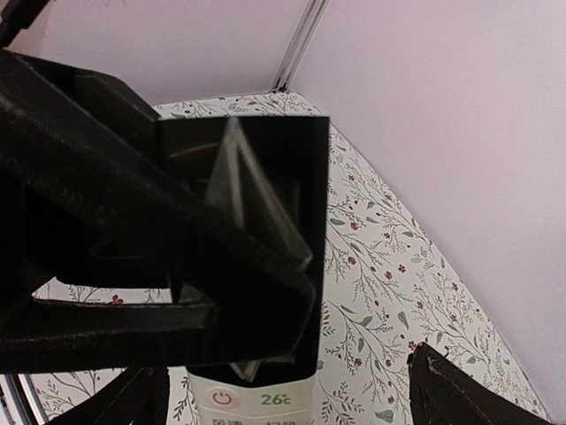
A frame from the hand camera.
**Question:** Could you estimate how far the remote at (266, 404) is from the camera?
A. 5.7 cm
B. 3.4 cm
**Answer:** A. 5.7 cm

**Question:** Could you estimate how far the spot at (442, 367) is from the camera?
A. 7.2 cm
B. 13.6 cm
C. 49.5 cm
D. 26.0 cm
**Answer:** A. 7.2 cm

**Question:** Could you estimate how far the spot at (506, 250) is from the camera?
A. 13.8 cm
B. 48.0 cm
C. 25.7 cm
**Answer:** B. 48.0 cm

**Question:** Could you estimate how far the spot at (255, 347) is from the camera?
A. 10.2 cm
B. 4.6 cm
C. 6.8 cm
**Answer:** B. 4.6 cm

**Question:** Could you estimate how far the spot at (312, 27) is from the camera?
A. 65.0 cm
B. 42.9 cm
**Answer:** A. 65.0 cm

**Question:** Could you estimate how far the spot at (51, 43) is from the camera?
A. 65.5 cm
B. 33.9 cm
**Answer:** B. 33.9 cm

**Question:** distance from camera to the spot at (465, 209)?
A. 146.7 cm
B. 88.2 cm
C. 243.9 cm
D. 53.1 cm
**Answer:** D. 53.1 cm

